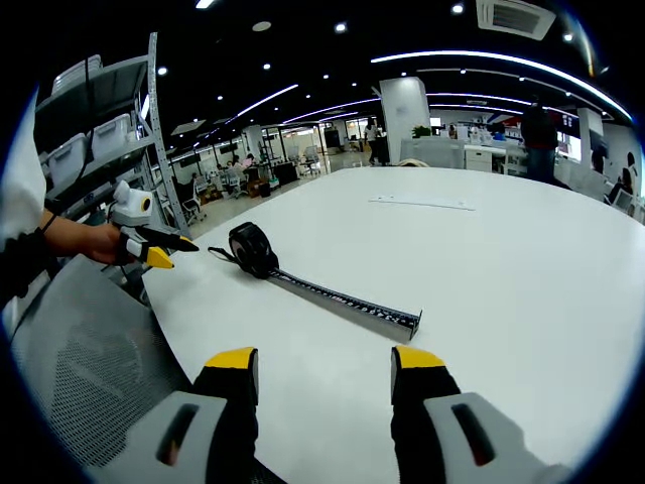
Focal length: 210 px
Question: How far does the spot at column 267, row 330 lie from the point of view of this shot?
Answer: about 0.238 meters

Question: Estimate how far from the lens the spot at column 468, row 206 is.
Answer: about 0.447 meters

Question: Which is at a greater distance from the camera, the spot at column 221, row 358 or the spot at column 417, row 239?
Answer: the spot at column 417, row 239

Question: Measure the straight-line distance from the spot at column 460, row 128 to the spot at column 267, row 223.
Answer: about 5.369 meters

Question: Which is farther out, the spot at column 460, row 128 or the spot at column 267, row 223?
Answer: the spot at column 460, row 128

